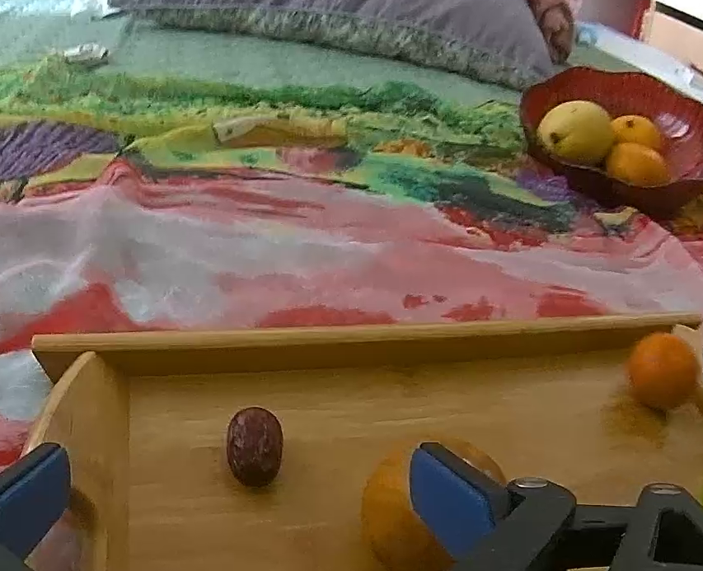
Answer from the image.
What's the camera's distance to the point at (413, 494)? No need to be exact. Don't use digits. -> one hundred thirty-eight millimetres
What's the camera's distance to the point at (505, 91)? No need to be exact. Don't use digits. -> eight hundred eleven millimetres
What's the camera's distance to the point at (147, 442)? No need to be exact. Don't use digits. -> two hundred thirty millimetres
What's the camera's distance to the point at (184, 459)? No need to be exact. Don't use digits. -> two hundred twenty-seven millimetres
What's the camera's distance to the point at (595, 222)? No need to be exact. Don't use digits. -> four hundred sixty-nine millimetres
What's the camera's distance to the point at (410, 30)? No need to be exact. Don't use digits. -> eight hundred eleven millimetres
